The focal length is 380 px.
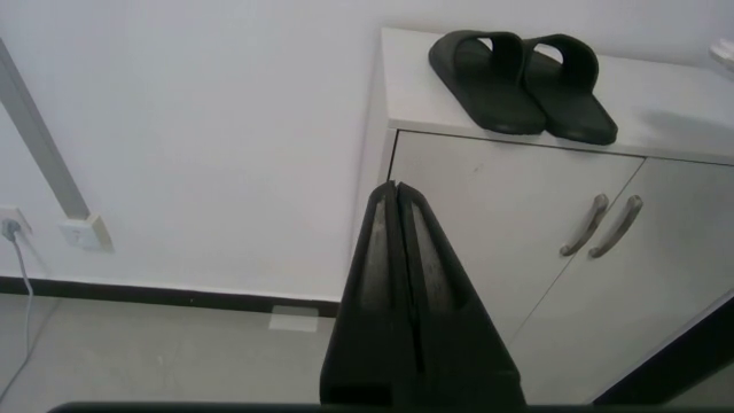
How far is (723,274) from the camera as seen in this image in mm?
484

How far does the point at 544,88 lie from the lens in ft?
1.250

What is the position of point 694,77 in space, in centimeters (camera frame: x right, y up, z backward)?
(46.7, 19.1, -52.1)

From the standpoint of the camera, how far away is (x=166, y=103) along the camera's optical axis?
614 mm

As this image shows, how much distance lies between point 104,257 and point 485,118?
0.908 meters

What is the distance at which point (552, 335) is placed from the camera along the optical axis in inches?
22.88

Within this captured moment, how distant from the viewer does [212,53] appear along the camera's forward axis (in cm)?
56.2

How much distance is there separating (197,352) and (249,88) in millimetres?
656

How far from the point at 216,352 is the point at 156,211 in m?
0.378

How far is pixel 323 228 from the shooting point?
0.803 meters

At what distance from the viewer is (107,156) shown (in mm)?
679

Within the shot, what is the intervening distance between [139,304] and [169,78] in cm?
64.2

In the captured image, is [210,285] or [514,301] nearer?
[514,301]

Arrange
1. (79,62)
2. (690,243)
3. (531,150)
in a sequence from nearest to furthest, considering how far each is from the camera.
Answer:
1. (531,150)
2. (690,243)
3. (79,62)

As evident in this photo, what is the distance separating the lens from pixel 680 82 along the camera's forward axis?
0.503 m

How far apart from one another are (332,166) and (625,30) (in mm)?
516

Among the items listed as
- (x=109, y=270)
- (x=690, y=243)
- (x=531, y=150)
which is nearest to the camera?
(x=531, y=150)

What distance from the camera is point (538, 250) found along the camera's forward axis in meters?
0.444

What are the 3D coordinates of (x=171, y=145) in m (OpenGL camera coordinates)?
(-0.344, 0.120, -0.664)

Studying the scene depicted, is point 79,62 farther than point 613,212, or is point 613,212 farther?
point 79,62

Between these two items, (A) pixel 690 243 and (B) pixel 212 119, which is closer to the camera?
(A) pixel 690 243

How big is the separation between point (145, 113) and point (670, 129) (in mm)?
735

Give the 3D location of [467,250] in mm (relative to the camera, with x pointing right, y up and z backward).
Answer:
(120, -45, -437)
